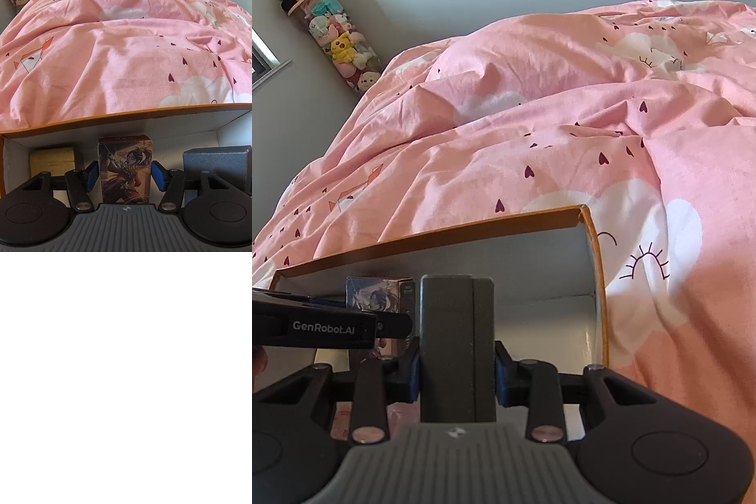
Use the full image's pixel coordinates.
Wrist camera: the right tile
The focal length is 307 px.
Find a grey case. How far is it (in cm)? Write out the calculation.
Location: (458, 345)
Edges: (419, 349), (494, 348)
Apparent span = √((494 − 419)² + (349 − 348)²) = 75 px
True span ≈ 2.9 cm
Depth = focal length × true span ÷ apparent span = 307 × 2.9 ÷ 75 = 11.9 cm
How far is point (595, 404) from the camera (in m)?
0.070
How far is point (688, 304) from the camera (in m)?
0.175
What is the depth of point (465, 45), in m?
0.447
